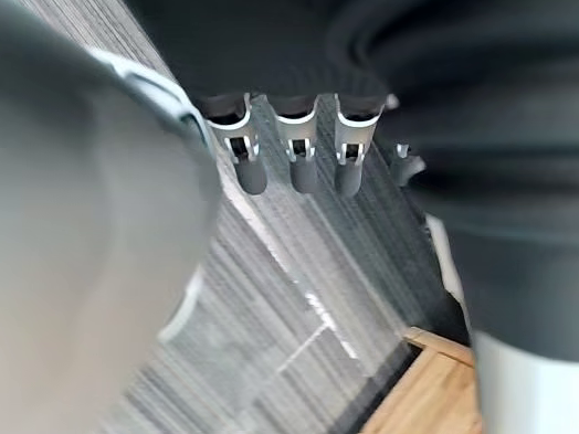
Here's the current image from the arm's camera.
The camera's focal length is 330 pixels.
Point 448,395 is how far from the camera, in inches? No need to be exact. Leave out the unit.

24

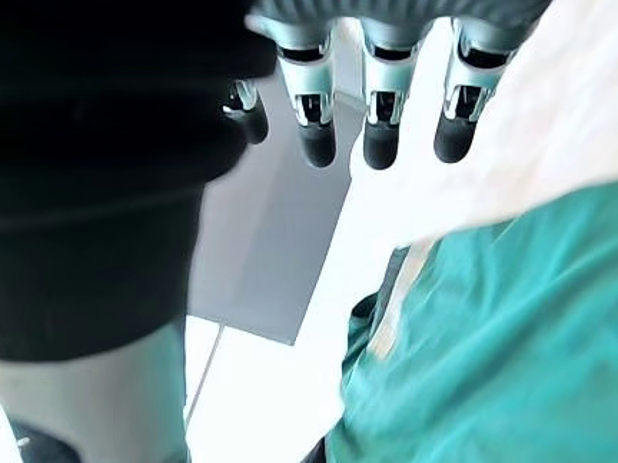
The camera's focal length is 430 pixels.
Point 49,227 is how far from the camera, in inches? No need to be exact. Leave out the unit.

2

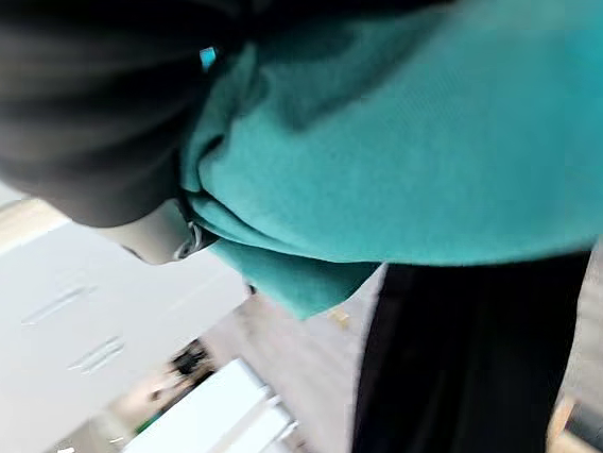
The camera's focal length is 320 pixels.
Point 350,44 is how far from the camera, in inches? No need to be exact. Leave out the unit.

3

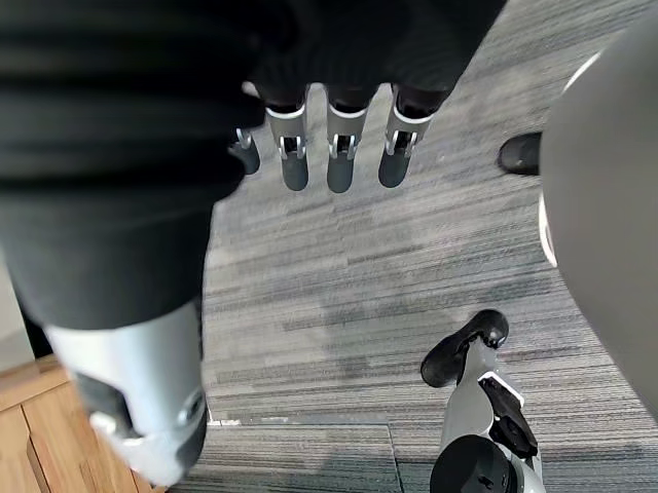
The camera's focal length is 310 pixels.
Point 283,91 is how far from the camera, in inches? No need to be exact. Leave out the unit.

3

